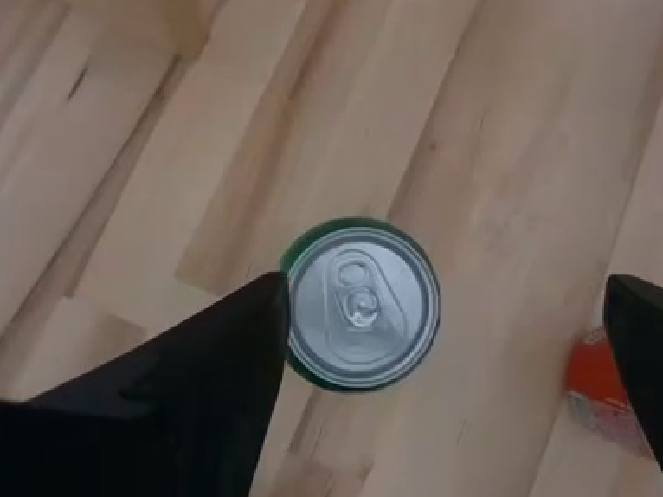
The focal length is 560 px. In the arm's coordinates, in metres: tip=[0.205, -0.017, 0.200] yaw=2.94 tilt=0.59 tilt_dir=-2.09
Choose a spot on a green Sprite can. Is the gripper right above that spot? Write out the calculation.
Green Sprite can: pixel (364, 288)
Where the gripper would land: (387, 314)
Offset right in the image ≈ -0.009 m
Offset up in the image ≈ 0.008 m
Image right, in the arm's axes = (cos(yaw), sin(yaw)) = (cos(2.94), sin(2.94)) = (-0.980, 0.200)
Image up, in the arm's axes = (-sin(yaw), cos(yaw)) = (-0.200, -0.980)
Move = offset right · image right + offset up · image up = -0.009 · (-0.980, 0.200) + 0.008 · (-0.200, -0.980) = (0.007, -0.010) m
Target = tip + move = (0.205, -0.017) + (0.007, -0.010) = (0.212, -0.027) m
Distance to move = √(0.007² + (-0.010)²) = 0.012 m
Lined up (within 0.02 m)? 0.012 < 0.02, so yes
